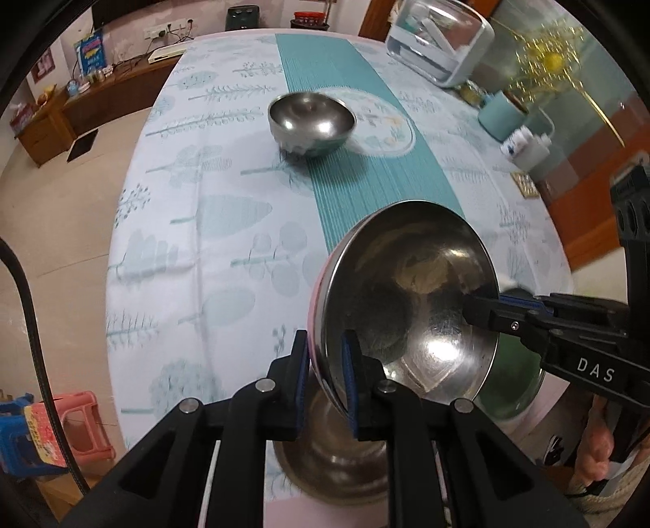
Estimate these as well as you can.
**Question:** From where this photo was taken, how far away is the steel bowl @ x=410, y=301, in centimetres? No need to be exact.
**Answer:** 16 cm

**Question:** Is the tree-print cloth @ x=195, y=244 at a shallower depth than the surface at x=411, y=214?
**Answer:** no

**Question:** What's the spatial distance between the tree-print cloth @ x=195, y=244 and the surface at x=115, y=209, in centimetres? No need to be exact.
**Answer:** 14 cm

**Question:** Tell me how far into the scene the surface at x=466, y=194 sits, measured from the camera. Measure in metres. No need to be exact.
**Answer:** 0.36 m

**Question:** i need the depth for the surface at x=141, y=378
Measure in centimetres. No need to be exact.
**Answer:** 18 cm

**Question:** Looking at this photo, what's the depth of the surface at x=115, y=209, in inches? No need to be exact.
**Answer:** 9 in

